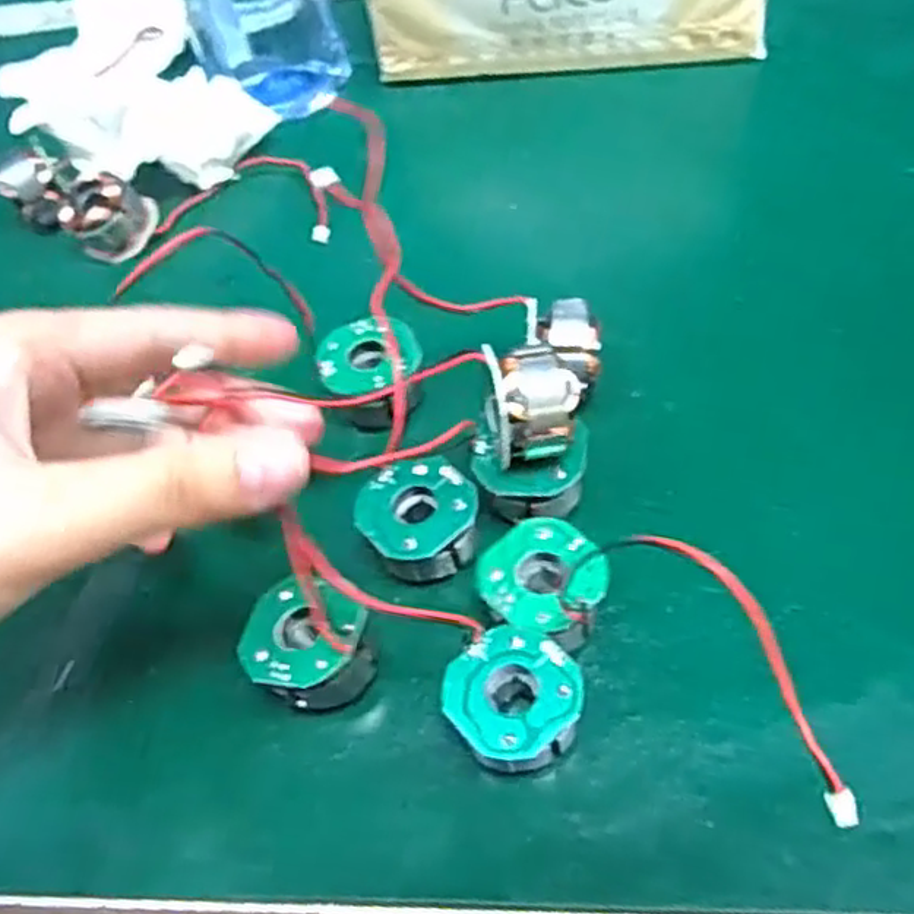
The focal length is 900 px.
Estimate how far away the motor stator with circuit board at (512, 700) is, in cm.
22.0
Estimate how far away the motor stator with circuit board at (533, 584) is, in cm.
23.7
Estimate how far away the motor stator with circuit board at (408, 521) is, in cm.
25.1
